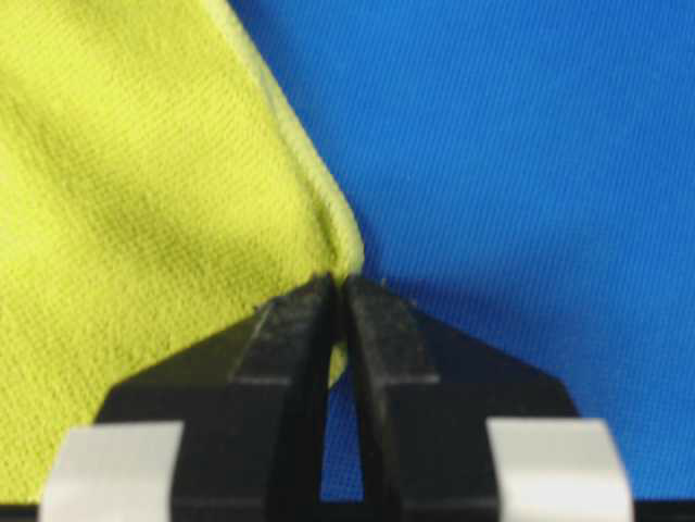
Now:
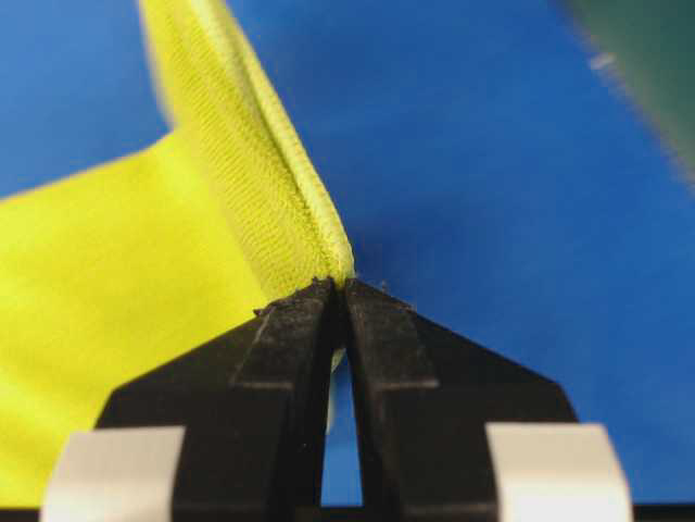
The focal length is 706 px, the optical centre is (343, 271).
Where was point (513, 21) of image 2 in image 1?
out of view
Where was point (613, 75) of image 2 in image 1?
out of view
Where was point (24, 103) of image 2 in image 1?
out of view
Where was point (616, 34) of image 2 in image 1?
out of view
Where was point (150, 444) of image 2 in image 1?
on the gripper
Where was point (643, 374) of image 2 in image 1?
out of view
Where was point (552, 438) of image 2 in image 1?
on the gripper
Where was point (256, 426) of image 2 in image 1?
on the gripper
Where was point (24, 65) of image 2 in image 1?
out of view
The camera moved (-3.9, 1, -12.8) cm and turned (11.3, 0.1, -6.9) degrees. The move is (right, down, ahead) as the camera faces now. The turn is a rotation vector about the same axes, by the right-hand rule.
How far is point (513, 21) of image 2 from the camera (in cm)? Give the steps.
Same point in image 1: out of view, so can't triangulate
Depth ≈ 36.3 cm
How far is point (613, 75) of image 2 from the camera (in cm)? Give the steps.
Same point in image 1: out of view, so can't triangulate
Depth ≈ 34.8 cm
